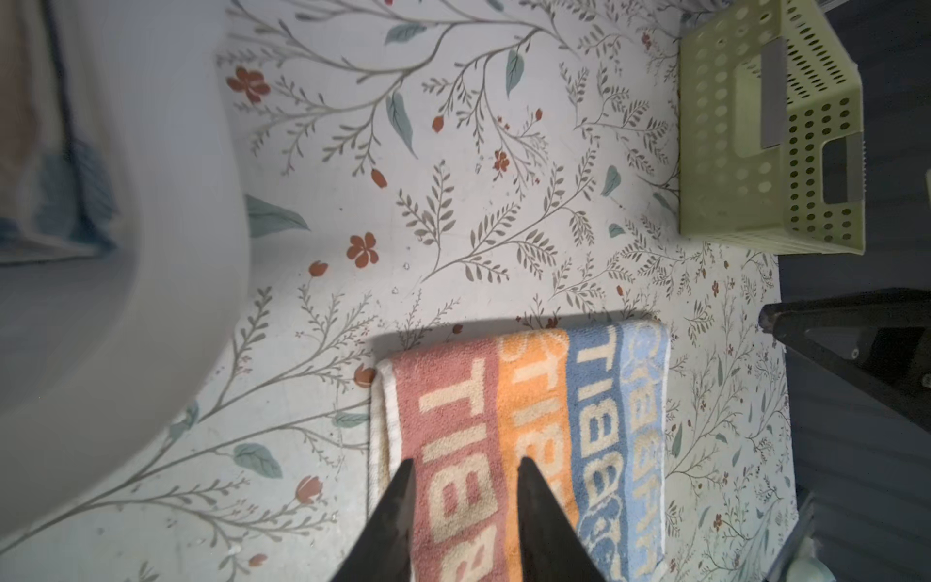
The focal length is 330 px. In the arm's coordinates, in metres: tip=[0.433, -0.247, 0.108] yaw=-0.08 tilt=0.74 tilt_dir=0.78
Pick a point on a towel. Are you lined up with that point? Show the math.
Towel: at (557, 396)
Going straight down, the gripper lands at: (373, 407)
Offset right in the picture ~ 0.128 m
Offset up in the picture ~ -0.010 m (measured parallel to the ground, though from here the point appears above the landing spot)
Picture right, in the arm's axes = (cos(yaw), sin(yaw)) = (cos(-0.08), sin(-0.08)) = (0.997, -0.080)
Picture up, in the arm's axes = (-sin(yaw), cos(yaw)) = (0.080, 0.997)
Move = offset right * picture right + offset up * picture up = 0.128 * (0.997, -0.080) + (-0.010) * (0.080, 0.997) = (0.127, -0.020) m
Goal = tip + move = (0.433, -0.247) + (0.127, -0.020) = (0.560, -0.267) m
Distance to move = sqrt(0.127**2 + (-0.020)**2) = 0.129 m
Lined up (within 0.02 m)? 0.129 >= 0.02, so no
